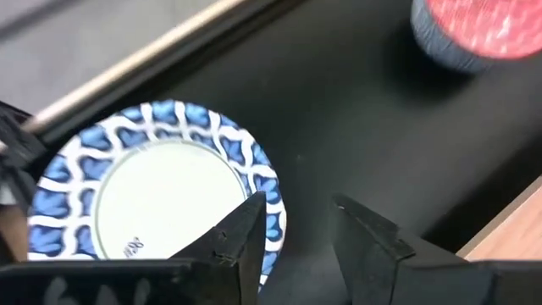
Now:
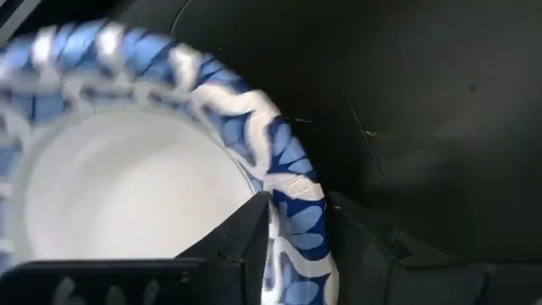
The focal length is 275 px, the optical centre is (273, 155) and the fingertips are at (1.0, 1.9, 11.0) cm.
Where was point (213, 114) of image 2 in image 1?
[225, 141]
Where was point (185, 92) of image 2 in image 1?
[214, 128]
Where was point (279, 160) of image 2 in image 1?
[258, 160]
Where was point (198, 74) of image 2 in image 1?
[222, 120]
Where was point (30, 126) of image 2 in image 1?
[121, 150]
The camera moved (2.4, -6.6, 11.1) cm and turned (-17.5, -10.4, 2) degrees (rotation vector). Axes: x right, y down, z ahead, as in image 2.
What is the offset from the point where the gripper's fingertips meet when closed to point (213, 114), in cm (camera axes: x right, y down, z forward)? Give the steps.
Match in image 1: (225, 141)
Lens distortion: small
Corrected for the turn = (225, 141) rotated by (17.5, 10.4, -2) degrees = (272, 54)
Parallax in y = 54 - 114 = -60 px
Pixels from centre = 54 - 155 = -101 px
Depth = (focal length * move down - pixels from centre * move ahead) / parallax = (275 * (-6.6) - (-101) * 11.1) / (-60) = (-1815 - (-1121.1)) / (-60) = -693.9 / (-60) = 11.6 cm
Right of the camera = (x - centre x) * depth / focal length = (213 - 273) * 11.6 / 275 = -2.5 cm
Down from the camera = (y - centre y) * depth / focal length = (114 - 155) * 11.6 / 275 = -1.7 cm
From the fingertips = (right, down, depth) - fingertips = (-2.5, -1.7, 11.6) - (1.0, 1.9, 11.0) = (-3.5, -3.6, 0.6) cm
Between the fingers? no
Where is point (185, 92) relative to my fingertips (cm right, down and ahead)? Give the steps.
Match in image 1: (214, 128)
Lens distortion: small
Corrected for the turn = (214, 128) rotated by (17.5, 10.4, -2) degrees = (260, 41)
Parallax in x = 260 - 185 = 75 px
Pixels from centre = 260 - 273 = -13 px
Depth = (focal length * move right - pixels from centre * move ahead) / parallax = (275 * 2.4 - (-13) * 11.1) / 75 = (660 - (-144.3)) / 75 = 804.3 / 75 = 10.7 cm
Right of the camera = (x - centre x) * depth / focal length = (185 - 273) * 10.7 / 275 = -3.4 cm
Down from the camera = (y - centre y) * depth / focal length = (92 - 155) * 10.7 / 275 = -2.5 cm
From the fingertips = (right, down, depth) - fingertips = (-3.4, -2.5, 10.7) - (1.0, 1.9, 11.0) = (-4.4, -4.4, -0.3) cm
Between the fingers? no
